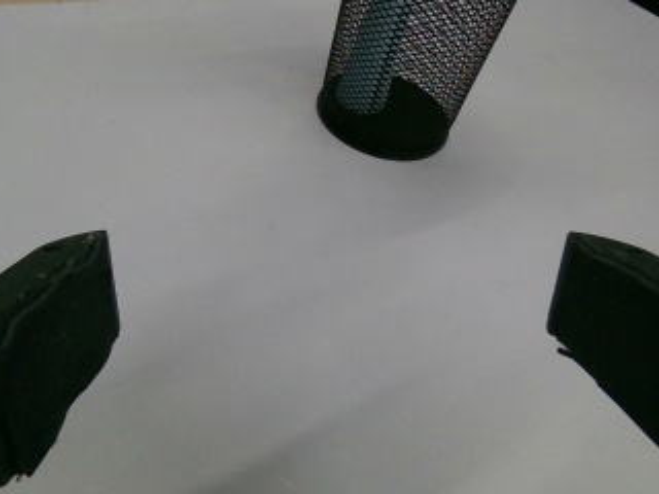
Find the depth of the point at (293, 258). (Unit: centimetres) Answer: Approx. 19.8 centimetres
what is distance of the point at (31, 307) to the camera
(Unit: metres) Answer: Approx. 0.063 metres
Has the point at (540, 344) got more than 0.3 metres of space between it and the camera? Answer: No
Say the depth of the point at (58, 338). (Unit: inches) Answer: Approx. 2.7 inches
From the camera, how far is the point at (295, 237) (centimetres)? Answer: Approx. 20.6 centimetres
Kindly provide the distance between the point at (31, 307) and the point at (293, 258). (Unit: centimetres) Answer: Approx. 13.8 centimetres
